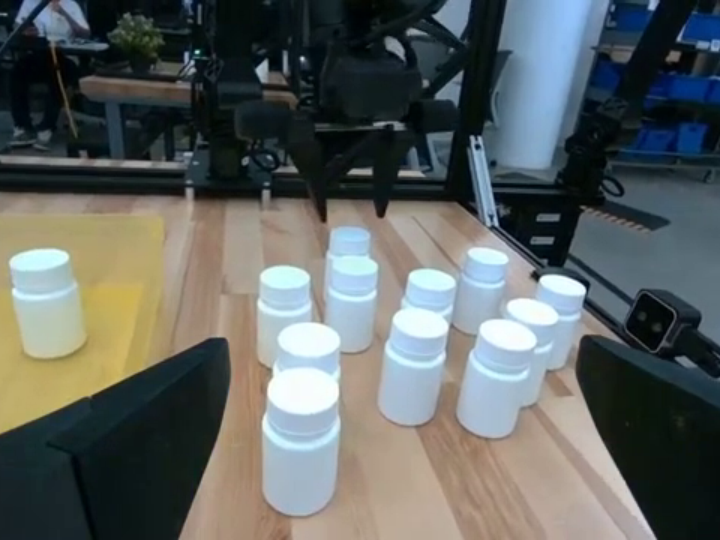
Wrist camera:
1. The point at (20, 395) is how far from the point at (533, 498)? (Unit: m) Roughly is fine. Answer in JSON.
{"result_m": 0.33}
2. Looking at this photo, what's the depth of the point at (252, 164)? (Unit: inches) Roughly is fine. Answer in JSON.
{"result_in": 29}
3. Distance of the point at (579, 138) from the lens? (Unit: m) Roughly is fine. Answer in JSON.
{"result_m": 0.79}
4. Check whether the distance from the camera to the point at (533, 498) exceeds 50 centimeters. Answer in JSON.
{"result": false}
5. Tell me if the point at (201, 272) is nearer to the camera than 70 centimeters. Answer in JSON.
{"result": true}
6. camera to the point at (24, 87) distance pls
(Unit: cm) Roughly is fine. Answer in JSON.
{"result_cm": 345}
